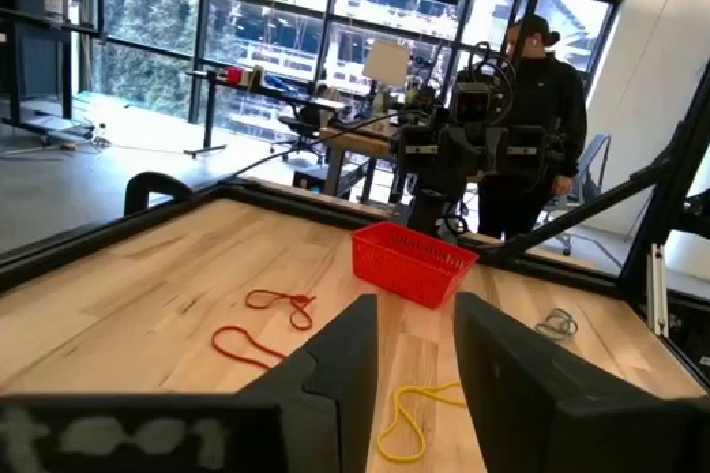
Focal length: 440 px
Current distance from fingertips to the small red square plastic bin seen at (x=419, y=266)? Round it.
44 centimetres.
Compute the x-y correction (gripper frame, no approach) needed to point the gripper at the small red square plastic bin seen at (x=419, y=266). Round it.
4 centimetres to the right / 16 centimetres down.
